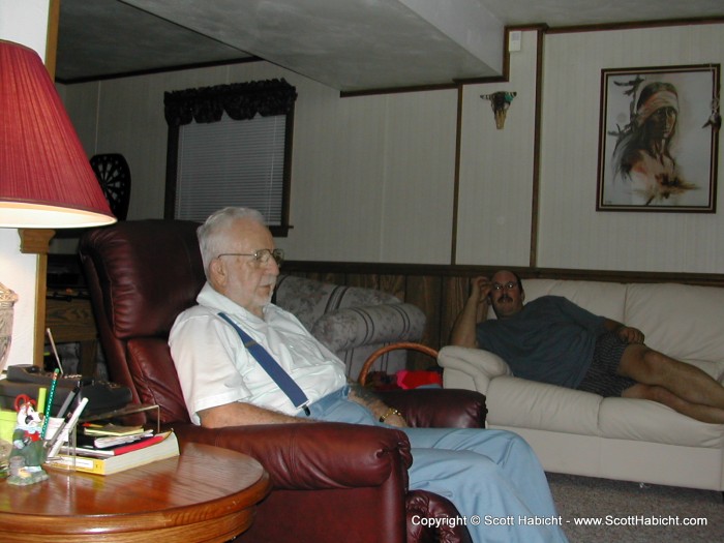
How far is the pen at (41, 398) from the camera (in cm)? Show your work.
Opposite edges: (43, 387), (39, 413)
Physical size across the line of sight ≈ 4.7 cm
Apparent size = √((43 - 39)² + (413 - 387)²) = 26 px
Focal length ≈ 760 px
Depth = focal length · physical size / apparent size = 760 · 4.7 / 26 = 137.4 cm
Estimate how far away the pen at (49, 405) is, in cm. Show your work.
Opposite edges: (56, 370), (42, 437)
Physical size across the line of sight ≈ 12.2 cm
Apparent size = √((56 - 42)² + (437 - 370)²) = 68 px
Depth = focal length · physical size / apparent size = 760 · 12.2 / 68 = 136.4 cm
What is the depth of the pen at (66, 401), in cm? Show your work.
Opposite edges: (78, 385), (58, 417)
Physical size across the line of sight ≈ 6.8 cm
Apparent size = √((78 - 58)² + (417 - 385)²) = 38 px
Depth = focal length · physical size / apparent size = 760 · 6.8 / 38 = 136.0 cm
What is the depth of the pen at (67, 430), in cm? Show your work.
Opposite edges: (85, 397), (46, 459)
Physical size across the line of sight ≈ 13.2 cm
Apparent size = √((85 - 46)² + (459 - 397)²) = 73 px
Depth = focal length · physical size / apparent size = 760 · 13.2 / 73 = 137.4 cm
